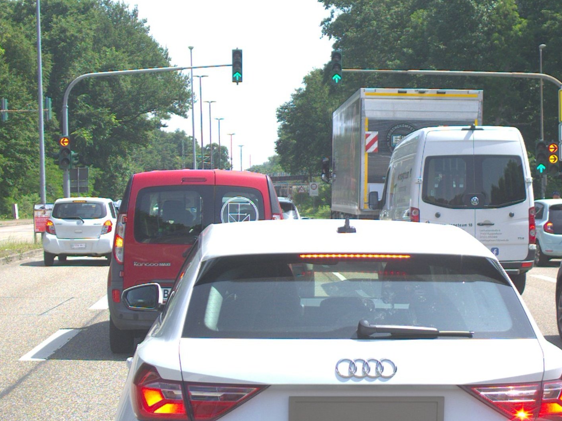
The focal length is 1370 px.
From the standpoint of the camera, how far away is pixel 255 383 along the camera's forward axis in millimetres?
4473

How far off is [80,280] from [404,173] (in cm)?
616

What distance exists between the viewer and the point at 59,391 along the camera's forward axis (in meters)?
10.8

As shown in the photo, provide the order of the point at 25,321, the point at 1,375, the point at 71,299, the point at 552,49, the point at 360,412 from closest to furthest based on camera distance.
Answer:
the point at 360,412, the point at 1,375, the point at 25,321, the point at 71,299, the point at 552,49

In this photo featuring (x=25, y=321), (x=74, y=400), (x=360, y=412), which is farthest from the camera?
(x=25, y=321)

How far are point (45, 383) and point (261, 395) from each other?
23.3 feet

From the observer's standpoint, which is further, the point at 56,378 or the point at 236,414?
the point at 56,378

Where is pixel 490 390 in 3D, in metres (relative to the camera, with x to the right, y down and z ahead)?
(0.68, 0.59, 4.47)

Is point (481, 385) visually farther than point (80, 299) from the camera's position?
No

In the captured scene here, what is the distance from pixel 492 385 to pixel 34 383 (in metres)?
7.15

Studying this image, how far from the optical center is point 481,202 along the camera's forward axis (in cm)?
2055

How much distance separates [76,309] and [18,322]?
2.13 m

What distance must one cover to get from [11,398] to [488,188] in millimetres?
11775

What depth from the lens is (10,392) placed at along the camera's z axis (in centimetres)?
1056

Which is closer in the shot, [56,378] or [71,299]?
[56,378]

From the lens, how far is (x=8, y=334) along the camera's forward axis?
15.0 meters

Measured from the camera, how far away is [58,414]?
31.4 ft

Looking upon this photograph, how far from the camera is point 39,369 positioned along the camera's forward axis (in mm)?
12016

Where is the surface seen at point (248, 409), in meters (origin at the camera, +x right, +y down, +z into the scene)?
(-0.11, 0.66, 4.54)

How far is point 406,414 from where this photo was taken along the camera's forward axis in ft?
15.0

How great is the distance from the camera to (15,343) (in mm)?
14119

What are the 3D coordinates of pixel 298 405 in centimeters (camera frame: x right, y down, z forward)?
(6, 63, 448)

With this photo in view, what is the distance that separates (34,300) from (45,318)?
2.99 m
